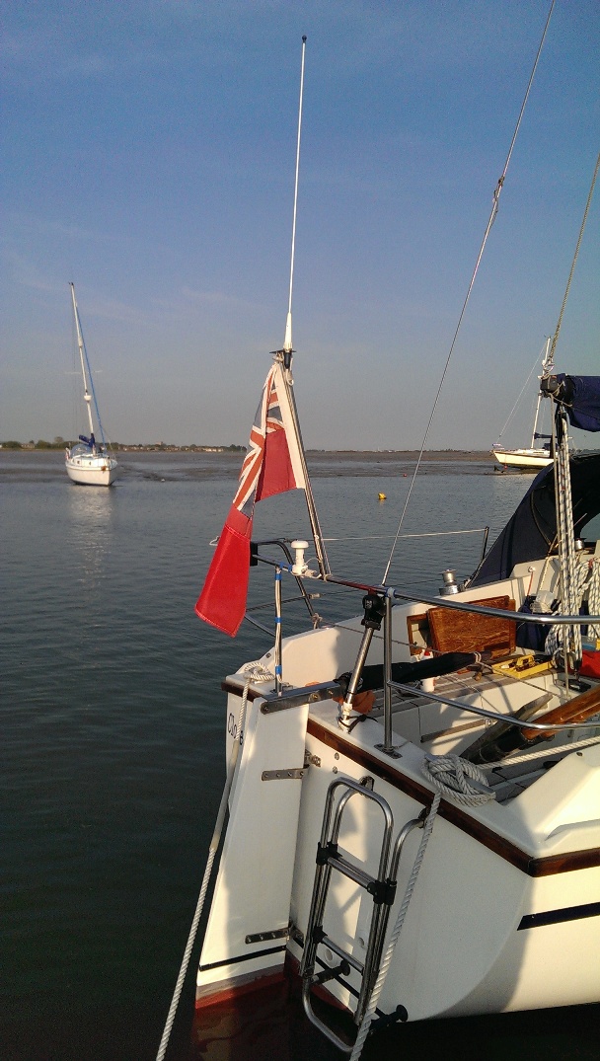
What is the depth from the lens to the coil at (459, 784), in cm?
238.8
